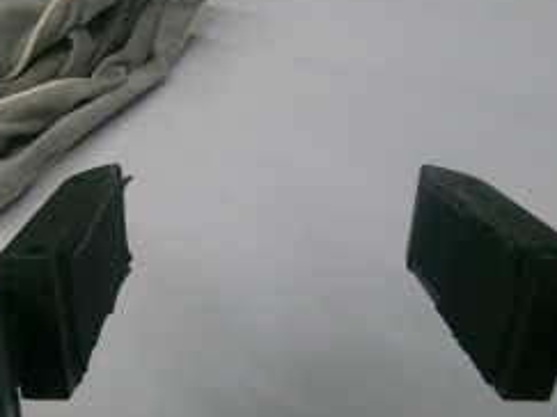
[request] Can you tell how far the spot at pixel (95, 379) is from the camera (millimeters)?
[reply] 141 mm.
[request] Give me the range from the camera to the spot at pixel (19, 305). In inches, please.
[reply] 2.7 in.
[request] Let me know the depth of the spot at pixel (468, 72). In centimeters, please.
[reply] 23.8 cm.
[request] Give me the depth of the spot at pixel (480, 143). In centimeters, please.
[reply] 20.5 cm.
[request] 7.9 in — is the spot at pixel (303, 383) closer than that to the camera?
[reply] Yes.
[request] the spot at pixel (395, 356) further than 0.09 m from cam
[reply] Yes.
